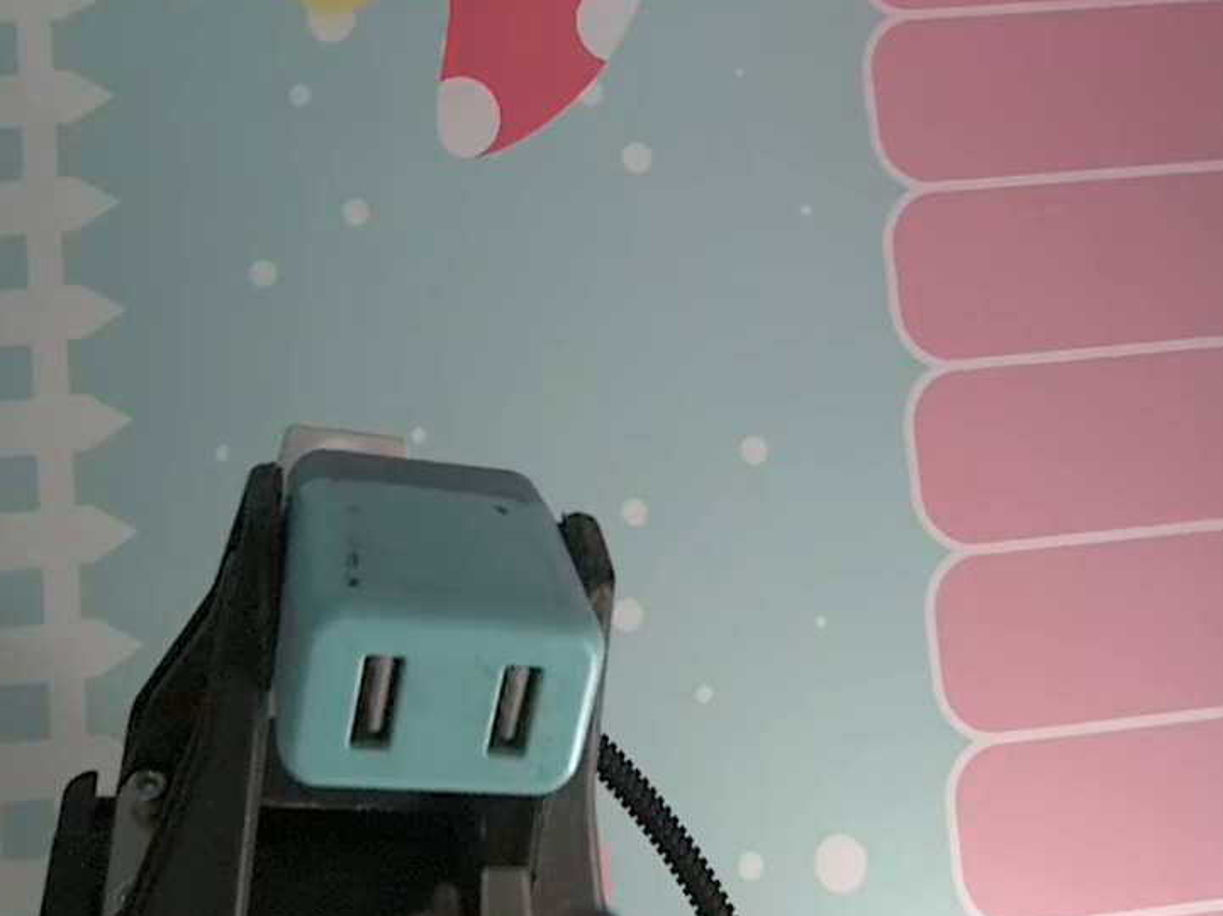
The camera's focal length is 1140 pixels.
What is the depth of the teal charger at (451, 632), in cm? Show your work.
Real size ≈ 4.3 cm
Opposite edges: (280, 618), (608, 646)
Apparent size = √((608 − 280)² + (646 − 618)²) = 329 px
Distance = focal length × real size / apparent size = 1140 × 4.3 / 329 = 14.9 cm
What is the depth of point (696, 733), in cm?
66.2
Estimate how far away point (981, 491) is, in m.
0.69
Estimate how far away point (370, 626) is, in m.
0.14
